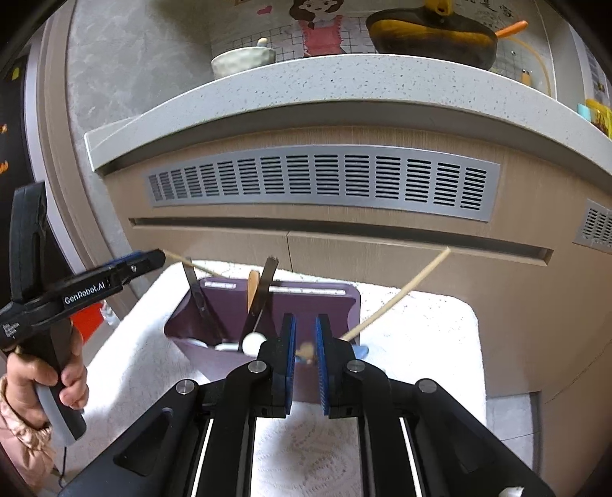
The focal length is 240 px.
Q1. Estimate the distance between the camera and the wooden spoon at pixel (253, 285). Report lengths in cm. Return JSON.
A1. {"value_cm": 23.3}

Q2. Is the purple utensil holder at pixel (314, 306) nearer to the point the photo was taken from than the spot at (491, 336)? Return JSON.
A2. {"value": true}

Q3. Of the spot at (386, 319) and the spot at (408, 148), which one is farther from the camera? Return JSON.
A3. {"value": "spot at (386, 319)"}

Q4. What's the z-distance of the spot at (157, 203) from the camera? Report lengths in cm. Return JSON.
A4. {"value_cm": 40.6}

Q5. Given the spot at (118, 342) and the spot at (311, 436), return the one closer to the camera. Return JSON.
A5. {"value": "spot at (311, 436)"}

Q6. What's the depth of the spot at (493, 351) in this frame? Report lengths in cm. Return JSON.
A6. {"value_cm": 36.1}

